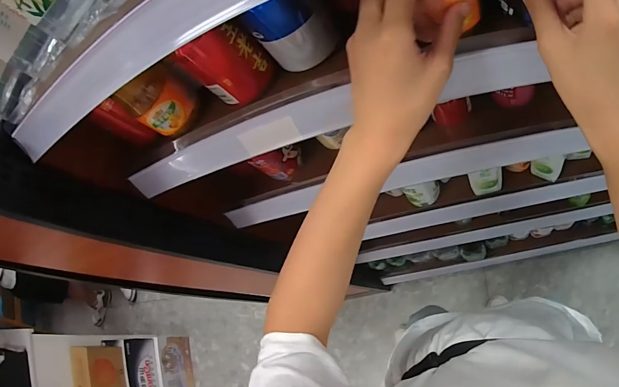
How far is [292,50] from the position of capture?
13.30 inches

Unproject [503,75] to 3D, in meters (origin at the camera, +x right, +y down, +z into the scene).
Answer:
(0.160, -0.108, 0.290)

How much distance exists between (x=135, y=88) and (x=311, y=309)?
0.891 feet

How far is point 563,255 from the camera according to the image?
3.778 feet

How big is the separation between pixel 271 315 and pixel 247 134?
0.18 metres

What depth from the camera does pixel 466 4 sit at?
9.63 inches

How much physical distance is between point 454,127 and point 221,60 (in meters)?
0.32

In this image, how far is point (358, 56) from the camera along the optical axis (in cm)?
25.5

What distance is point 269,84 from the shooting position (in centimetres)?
37.2

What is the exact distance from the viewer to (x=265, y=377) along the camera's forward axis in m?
0.30

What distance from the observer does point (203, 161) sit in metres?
0.42

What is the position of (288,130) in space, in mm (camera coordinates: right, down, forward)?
(-22, -61, 373)

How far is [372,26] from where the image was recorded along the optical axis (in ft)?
0.78

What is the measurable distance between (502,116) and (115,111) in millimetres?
470

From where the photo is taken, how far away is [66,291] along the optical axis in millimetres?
1885

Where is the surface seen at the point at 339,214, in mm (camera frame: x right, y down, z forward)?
(24, 16, 295)
